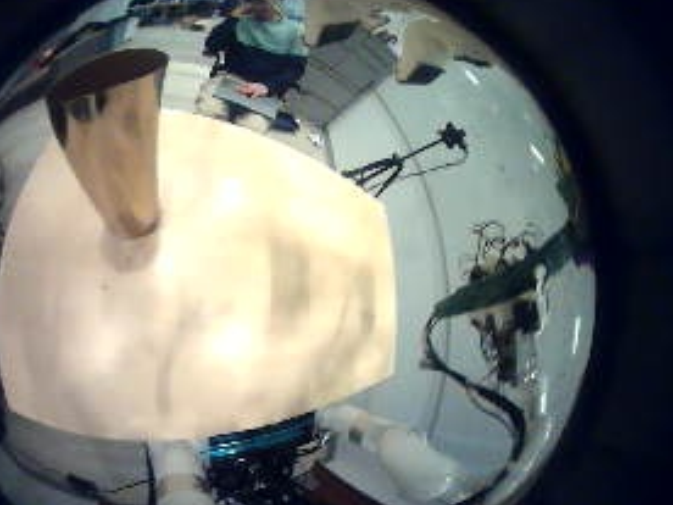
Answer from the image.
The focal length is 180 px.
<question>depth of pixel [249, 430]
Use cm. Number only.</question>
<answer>27.7</answer>
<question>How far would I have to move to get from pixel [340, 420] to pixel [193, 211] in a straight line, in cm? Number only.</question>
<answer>64.4</answer>
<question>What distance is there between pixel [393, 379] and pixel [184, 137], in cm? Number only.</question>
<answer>160.2</answer>
